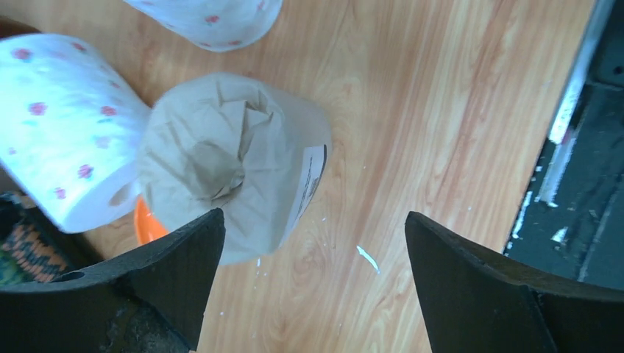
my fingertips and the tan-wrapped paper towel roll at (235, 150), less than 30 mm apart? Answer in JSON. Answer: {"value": false}
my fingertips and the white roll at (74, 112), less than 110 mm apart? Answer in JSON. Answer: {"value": false}
